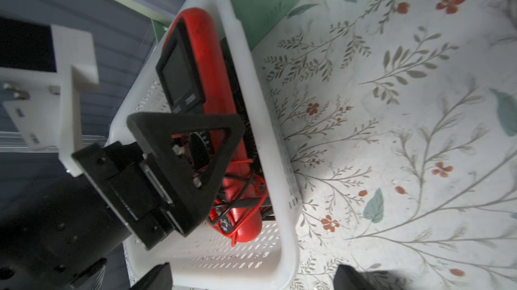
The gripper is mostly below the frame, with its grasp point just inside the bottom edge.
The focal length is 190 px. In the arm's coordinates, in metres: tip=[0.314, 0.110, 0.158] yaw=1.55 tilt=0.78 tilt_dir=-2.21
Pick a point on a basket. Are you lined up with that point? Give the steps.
Basket: pixel (285, 235)
Going straight down, the gripper lands at: (342, 210)
Error right in the picture ≈ -0.009 m
Error up in the picture ≈ 0.004 m
Picture right, in the arm's axes = (cos(yaw), sin(yaw)) = (cos(1.55), sin(1.55)) = (0.021, 1.000)
Picture up, in the arm's axes = (-sin(yaw), cos(yaw)) = (-1.000, 0.021)
Move = error right × picture right + error up × picture up = -0.009 × (0.021, 1.000) + 0.004 × (-1.000, 0.021) = (-0.004, -0.009) m
Goal = tip + move = (0.314, 0.110) + (-0.004, -0.009) = (0.310, 0.101) m
Distance to move = √((-0.004)² + (-0.009)²) = 0.010 m
Lined up (within 0.02 m)? 0.010 < 0.02, so yes
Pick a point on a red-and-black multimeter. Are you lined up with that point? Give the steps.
Red-and-black multimeter: pixel (214, 73)
Going straight down, the gripper lands at: (342, 210)
Error right in the picture ≈ -0.070 m
Error up in the picture ≈ 0.121 m
Picture right, in the arm's axes = (cos(yaw), sin(yaw)) = (cos(1.55), sin(1.55)) = (0.021, 1.000)
Picture up, in the arm's axes = (-sin(yaw), cos(yaw)) = (-1.000, 0.021)
Move = error right × picture right + error up × picture up = -0.070 × (0.021, 1.000) + 0.121 × (-1.000, 0.021) = (-0.122, -0.067) m
Goal = tip + move = (0.314, 0.110) + (-0.122, -0.067) = (0.192, 0.043) m
Distance to move = √((-0.122)² + (-0.067)²) = 0.139 m
Lined up (within 0.02 m)? 0.139 ≥ 0.02, so no
